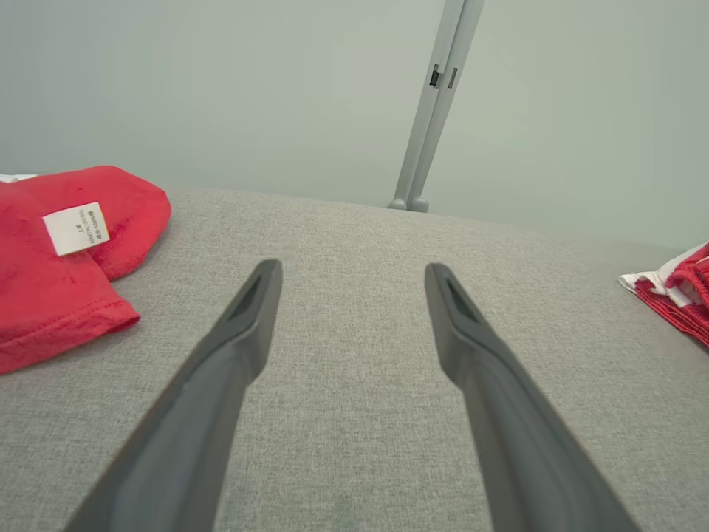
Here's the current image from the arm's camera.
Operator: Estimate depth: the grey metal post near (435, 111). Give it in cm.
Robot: 66.0 centimetres
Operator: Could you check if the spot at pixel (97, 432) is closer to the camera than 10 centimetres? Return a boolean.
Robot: false
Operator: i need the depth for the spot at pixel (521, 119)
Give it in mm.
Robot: 693 millimetres
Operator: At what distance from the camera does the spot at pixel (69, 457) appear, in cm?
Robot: 15.1 centimetres
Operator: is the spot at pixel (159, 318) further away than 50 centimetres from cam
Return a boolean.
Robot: false
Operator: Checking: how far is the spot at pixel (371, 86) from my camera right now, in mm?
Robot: 607 millimetres
